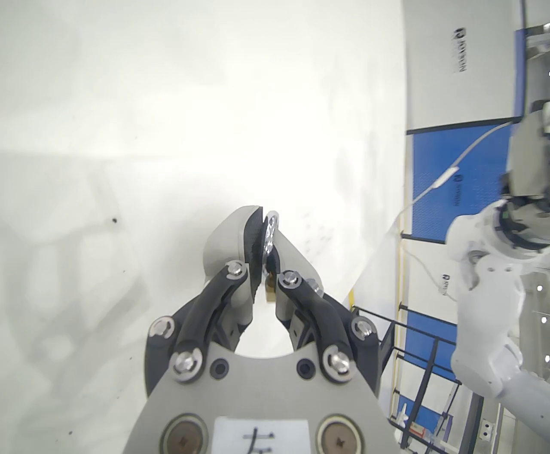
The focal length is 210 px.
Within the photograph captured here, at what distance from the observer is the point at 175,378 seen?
56 millimetres

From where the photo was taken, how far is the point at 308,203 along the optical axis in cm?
22.0

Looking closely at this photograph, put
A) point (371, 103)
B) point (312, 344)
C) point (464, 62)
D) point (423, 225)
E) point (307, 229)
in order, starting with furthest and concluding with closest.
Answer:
point (423, 225), point (464, 62), point (371, 103), point (307, 229), point (312, 344)

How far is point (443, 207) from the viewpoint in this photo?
2.265m

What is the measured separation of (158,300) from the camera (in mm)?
126

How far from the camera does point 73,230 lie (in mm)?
93

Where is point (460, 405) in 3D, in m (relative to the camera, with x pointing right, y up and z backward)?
(2.715, -2.498, -2.533)

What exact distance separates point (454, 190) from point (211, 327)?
2.945m

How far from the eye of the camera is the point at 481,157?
1881mm

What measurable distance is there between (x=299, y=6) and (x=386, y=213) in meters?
0.389

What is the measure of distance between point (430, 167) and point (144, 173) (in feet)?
9.893

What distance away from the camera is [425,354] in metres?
2.801

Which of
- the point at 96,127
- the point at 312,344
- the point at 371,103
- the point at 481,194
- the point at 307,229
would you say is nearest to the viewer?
the point at 312,344

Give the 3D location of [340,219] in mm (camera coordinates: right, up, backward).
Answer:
(100, 11, -280)

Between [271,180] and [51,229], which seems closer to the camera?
[51,229]

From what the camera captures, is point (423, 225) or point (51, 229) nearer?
point (51, 229)

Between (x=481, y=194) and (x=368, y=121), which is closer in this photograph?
(x=368, y=121)

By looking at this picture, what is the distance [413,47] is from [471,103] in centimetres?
78.7

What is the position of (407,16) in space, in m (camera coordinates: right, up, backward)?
(1.360, 2.047, -1.782)

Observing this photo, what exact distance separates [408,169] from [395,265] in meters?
1.314

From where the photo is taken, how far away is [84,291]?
0.099 m

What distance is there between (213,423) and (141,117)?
0.432ft

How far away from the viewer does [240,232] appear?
0.350 ft
